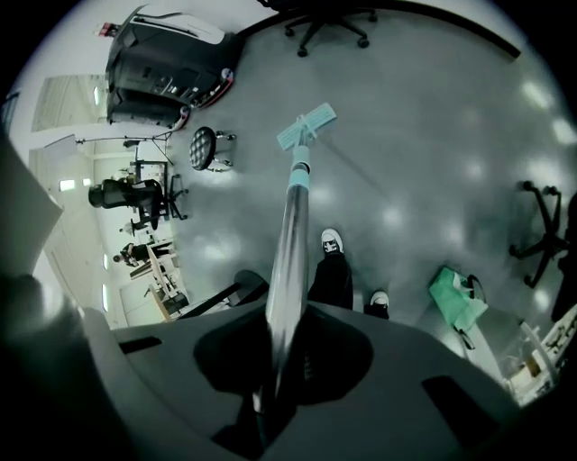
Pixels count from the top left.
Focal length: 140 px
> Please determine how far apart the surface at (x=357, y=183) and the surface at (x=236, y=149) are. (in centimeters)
90.1 centimeters.
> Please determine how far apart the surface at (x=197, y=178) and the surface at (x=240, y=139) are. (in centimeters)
75.1 centimeters.
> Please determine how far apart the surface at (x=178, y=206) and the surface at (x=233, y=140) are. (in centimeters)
147.4 centimeters.
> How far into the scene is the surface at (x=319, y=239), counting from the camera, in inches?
31.0 inches.
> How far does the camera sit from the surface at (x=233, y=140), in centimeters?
93.4 centimeters.
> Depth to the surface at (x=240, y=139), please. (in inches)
35.3 inches.
